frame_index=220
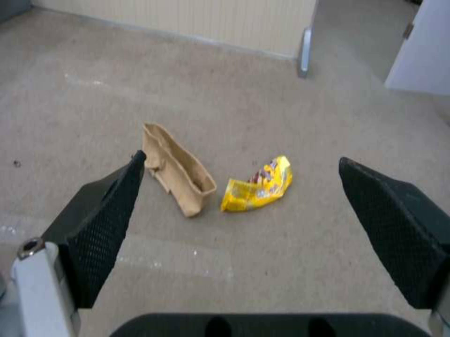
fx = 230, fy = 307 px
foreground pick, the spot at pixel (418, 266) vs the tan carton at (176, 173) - The spot at pixel (418, 266).
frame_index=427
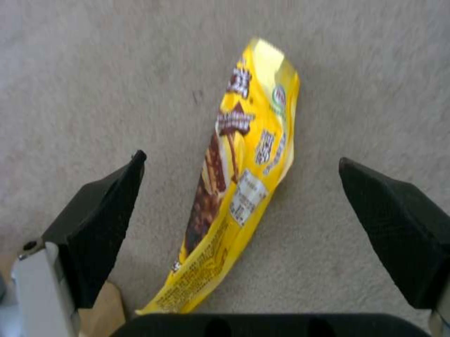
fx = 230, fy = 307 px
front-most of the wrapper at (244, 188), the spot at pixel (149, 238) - The wrapper at (244, 188).
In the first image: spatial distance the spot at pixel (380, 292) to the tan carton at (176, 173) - 0.433m.
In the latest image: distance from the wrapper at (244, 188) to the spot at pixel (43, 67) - 0.291m.
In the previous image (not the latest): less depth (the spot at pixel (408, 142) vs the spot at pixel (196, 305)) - The spot at pixel (196, 305).
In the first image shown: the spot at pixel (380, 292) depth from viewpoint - 0.429m.
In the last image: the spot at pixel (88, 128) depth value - 0.254m.
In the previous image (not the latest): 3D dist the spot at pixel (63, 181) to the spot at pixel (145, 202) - 0.183m.
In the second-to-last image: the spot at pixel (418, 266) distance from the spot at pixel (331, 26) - 1.714m.
